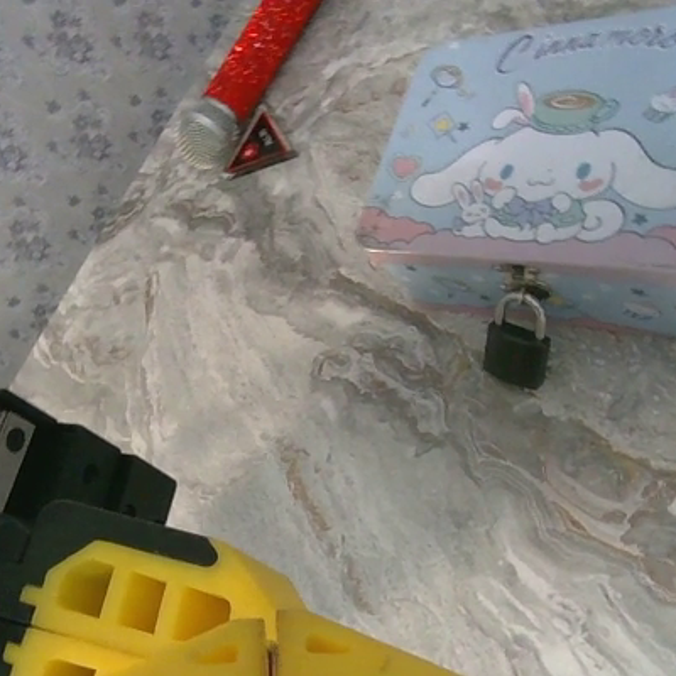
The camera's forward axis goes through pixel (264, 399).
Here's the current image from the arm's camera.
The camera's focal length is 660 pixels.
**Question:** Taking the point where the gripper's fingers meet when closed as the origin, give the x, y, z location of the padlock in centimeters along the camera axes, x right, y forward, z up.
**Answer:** (12.6, 23.9, 5.9)

